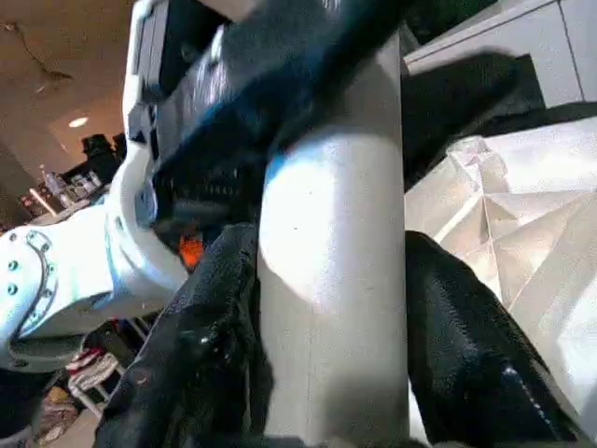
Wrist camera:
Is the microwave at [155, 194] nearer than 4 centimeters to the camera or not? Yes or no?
microwave not found

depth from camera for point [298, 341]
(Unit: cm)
8.0 centimeters

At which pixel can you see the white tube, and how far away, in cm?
[330, 279], 8.1 centimeters

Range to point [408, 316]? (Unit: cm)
8.7 centimeters

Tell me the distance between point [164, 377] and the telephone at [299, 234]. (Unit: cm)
not visible

